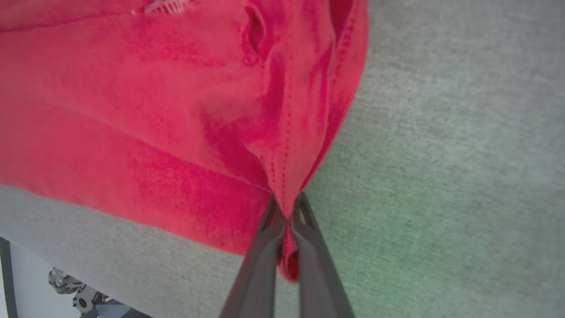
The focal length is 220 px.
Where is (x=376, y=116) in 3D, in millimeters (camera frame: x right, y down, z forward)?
(38, -16, 87)

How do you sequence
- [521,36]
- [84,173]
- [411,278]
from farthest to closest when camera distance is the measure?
[84,173] > [411,278] > [521,36]

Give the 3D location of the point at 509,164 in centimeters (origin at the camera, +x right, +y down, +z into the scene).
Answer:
(8.6, 0.3, 7.9)

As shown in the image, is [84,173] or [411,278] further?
[84,173]

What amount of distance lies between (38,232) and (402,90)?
0.263 meters

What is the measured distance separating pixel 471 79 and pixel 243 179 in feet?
0.321

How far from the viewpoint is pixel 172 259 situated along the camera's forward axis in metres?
0.131

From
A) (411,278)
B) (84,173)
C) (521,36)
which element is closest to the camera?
(521,36)

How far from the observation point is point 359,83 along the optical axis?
0.086 meters

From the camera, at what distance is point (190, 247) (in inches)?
4.90

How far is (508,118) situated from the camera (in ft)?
0.253

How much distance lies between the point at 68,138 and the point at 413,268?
0.195 meters

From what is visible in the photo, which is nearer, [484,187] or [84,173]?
[484,187]

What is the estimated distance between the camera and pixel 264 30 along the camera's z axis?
0.278 ft

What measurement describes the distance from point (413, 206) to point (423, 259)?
2.5 cm

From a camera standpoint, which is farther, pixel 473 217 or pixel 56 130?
pixel 56 130

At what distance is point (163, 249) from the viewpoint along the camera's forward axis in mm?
130

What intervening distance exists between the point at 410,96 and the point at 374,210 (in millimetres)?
48

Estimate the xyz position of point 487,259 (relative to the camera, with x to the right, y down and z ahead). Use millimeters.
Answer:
(85, 42, 87)

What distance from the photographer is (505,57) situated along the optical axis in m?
0.075

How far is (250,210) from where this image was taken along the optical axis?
0.103 m

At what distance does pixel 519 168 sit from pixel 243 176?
109mm

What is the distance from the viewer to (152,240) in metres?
0.131
